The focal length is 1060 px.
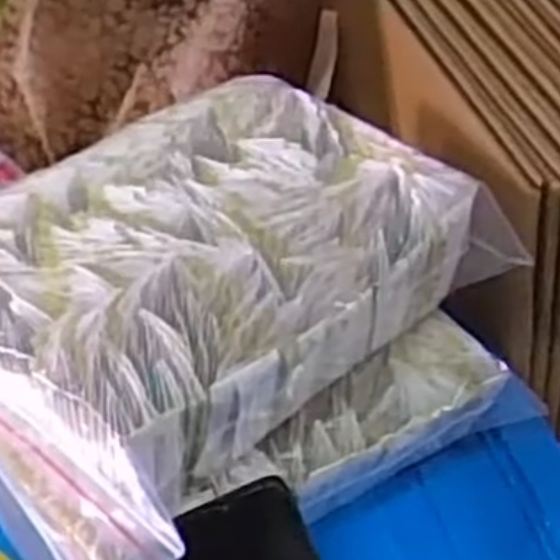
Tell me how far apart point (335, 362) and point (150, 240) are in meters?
0.130

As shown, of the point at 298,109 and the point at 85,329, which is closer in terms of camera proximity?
the point at 85,329

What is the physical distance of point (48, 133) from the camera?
98.3 cm

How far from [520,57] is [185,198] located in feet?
1.142

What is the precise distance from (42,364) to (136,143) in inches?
8.68

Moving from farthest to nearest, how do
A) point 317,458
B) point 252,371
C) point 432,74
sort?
1. point 432,74
2. point 317,458
3. point 252,371

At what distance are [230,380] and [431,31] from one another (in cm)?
45.2

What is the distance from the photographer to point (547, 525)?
710 millimetres

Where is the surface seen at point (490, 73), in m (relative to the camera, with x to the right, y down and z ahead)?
(0.169, -0.164, 0.860)

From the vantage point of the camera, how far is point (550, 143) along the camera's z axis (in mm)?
773

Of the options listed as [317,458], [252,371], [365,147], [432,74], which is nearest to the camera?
[252,371]

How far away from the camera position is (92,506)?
22.39 inches

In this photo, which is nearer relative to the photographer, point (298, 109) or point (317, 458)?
point (317, 458)

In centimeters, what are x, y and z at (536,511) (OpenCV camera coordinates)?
(17.9, 16.2, 72.0)

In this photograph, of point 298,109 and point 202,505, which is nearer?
point 202,505

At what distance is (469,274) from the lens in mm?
739

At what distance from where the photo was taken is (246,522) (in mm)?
608

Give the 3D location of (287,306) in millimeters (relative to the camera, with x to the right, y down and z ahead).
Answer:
(5, 15, 605)

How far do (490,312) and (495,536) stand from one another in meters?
0.184

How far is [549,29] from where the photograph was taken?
92.7 cm

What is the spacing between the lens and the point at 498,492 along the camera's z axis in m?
0.738

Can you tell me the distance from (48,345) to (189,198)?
0.154m

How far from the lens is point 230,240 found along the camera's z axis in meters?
0.654
